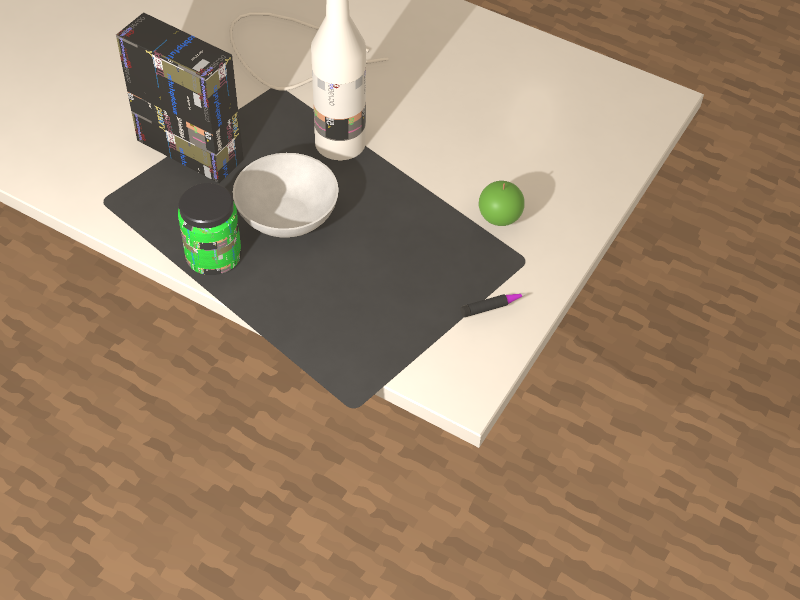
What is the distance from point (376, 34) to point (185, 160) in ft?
1.351

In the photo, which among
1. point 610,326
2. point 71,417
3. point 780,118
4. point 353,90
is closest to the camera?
point 353,90

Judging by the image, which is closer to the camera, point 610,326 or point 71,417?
point 71,417

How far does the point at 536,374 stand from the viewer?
8.894ft

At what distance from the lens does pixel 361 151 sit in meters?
1.832

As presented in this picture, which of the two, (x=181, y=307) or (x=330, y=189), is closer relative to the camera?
(x=330, y=189)

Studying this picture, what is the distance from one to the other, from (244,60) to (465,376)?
0.688 metres

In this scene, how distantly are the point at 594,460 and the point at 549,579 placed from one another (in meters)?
0.294

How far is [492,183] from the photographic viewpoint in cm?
172.6

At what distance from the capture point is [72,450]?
8.413ft

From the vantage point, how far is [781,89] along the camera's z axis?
3.303 m

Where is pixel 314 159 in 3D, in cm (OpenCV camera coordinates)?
(-12.2, -20.1, 175.1)

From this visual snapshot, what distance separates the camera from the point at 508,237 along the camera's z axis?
5.696 ft

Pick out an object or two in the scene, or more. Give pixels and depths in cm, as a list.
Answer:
- bowl [285, 194]: 177.0 cm
- box [181, 96]: 168.7 cm

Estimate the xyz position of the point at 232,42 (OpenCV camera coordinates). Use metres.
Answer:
(-0.269, -0.414, 1.969)

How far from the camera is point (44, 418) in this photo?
8.566 ft

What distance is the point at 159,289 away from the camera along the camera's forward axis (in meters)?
2.832

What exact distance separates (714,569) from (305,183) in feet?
4.033
